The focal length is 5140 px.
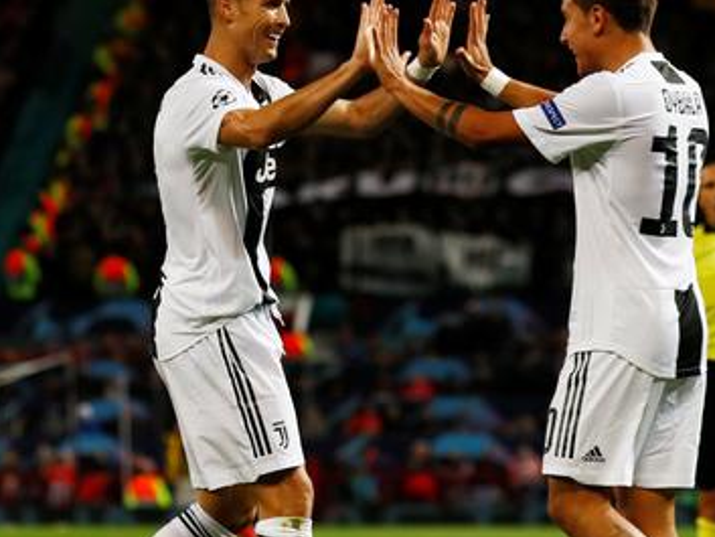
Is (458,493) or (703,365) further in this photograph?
(458,493)

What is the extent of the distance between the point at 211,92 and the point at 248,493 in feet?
4.34

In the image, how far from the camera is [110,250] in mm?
71650

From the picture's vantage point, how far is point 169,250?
1688cm

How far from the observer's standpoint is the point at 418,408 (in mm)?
66669

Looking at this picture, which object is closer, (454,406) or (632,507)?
(632,507)

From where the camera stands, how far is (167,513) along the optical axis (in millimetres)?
63640

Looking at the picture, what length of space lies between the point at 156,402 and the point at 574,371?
51.0 meters

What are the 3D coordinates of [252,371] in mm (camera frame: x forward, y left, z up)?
(16515, 339, -332)

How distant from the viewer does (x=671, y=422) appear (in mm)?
16382

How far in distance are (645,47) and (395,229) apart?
55.8 meters

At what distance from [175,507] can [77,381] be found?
36.0ft

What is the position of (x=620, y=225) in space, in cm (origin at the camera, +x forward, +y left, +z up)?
(1599, -82, 13)

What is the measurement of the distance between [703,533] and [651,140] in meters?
9.57

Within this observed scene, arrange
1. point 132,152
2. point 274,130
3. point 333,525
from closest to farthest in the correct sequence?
1. point 274,130
2. point 333,525
3. point 132,152

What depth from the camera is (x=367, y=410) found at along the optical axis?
6655 centimetres

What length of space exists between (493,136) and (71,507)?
159 feet

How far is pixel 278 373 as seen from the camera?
1662cm

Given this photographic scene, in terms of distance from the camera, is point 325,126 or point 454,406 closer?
point 325,126

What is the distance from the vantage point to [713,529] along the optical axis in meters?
25.4

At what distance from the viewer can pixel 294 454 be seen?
16543mm

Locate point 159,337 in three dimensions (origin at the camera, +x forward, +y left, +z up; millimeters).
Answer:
(16814, 650, -225)

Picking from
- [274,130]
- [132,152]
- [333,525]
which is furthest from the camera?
[132,152]
